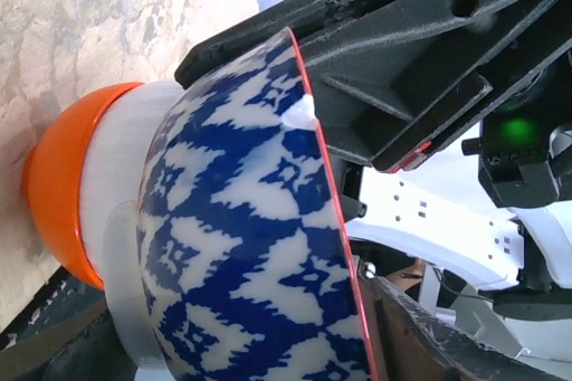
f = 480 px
depth reading for the bowl at <244, 250>: 88 mm
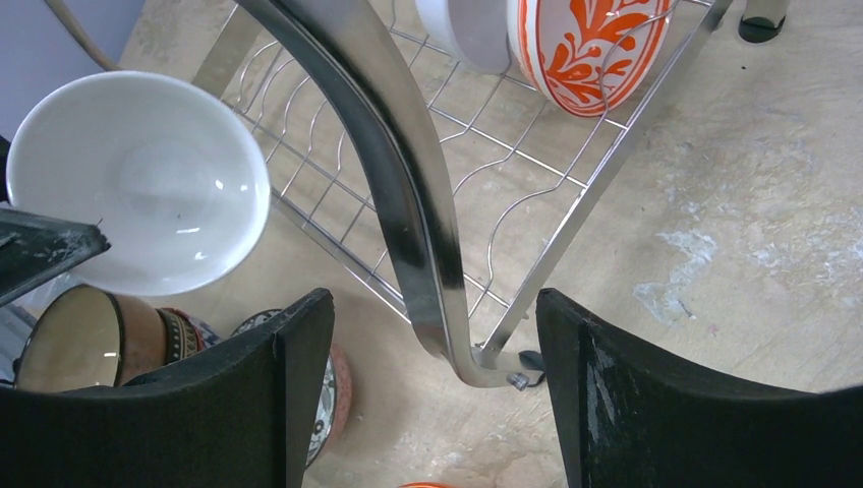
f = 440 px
depth reading for the white bowl at <135, 158>: 239 mm
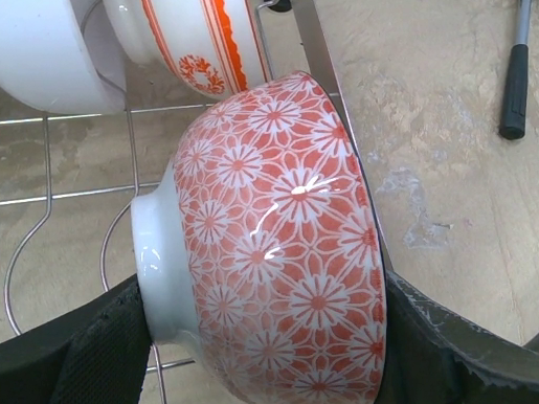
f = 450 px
depth reading for the orange-patterned bowl at <256, 236>: 103 mm
